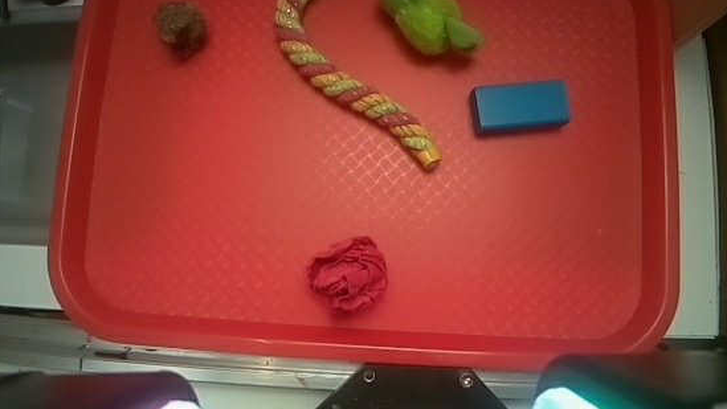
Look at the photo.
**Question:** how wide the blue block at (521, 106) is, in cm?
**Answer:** That'd be about 3.2 cm.

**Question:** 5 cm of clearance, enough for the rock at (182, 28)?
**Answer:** Yes

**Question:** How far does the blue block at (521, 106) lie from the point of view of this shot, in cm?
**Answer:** Close to 27.9 cm.

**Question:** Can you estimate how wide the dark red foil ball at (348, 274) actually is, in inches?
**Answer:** Something like 1.7 in.

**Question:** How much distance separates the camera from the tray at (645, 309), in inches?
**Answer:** 11.0 in.

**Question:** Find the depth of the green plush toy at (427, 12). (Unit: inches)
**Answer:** I'd estimate 10.4 in.

